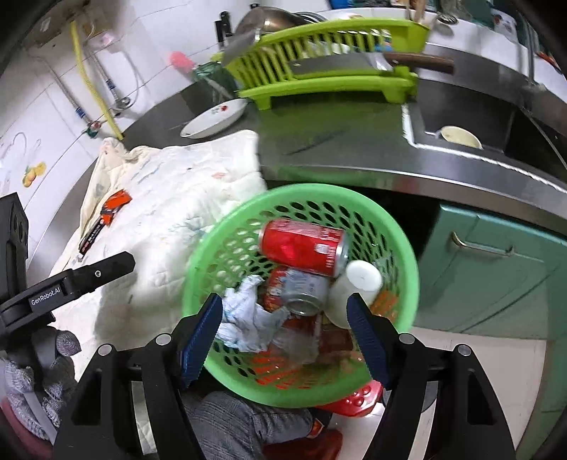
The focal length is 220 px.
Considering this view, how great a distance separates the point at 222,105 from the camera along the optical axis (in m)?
0.51

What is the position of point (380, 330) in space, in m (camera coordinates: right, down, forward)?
(0.041, 0.037, 0.079)

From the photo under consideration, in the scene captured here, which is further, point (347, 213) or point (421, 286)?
point (421, 286)

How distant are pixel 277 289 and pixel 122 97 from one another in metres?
0.79

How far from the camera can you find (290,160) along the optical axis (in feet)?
0.96

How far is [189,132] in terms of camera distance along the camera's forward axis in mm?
476

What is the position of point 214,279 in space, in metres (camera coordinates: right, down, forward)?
(-0.096, 0.055, 0.297)

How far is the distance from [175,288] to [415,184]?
335 mm

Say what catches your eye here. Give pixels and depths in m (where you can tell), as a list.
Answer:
- green perforated basket (319, 189): 0.281 m
- knife (342, 63): 0.276 m
- white cup (361, 280): 0.260 m
- sink (461, 117)
- orange wrapper (115, 203): 0.366 m
- red cola can (301, 248): 0.272 m

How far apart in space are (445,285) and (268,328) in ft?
1.22

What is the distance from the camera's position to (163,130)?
66.2cm

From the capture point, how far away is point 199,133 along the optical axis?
1.383 ft

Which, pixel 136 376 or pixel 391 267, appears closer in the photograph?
pixel 136 376

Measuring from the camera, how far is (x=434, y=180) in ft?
0.67

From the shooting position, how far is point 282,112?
407 millimetres

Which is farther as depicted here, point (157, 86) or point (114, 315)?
point (157, 86)

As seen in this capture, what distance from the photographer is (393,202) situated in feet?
0.91

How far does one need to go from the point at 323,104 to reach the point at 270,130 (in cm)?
13.2
